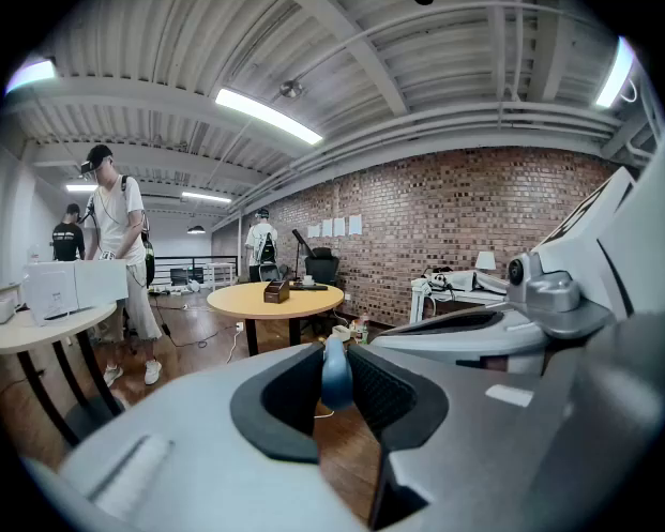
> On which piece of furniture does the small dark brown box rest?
On the round yellow table.
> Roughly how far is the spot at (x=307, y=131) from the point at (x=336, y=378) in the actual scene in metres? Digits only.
2.11
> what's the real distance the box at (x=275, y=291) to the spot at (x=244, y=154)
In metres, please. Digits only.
3.20
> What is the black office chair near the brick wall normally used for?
Sitting
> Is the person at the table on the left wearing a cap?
Yes, a dark cap.
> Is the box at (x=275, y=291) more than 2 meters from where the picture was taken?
no
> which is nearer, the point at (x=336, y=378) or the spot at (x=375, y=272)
point at (x=336, y=378)
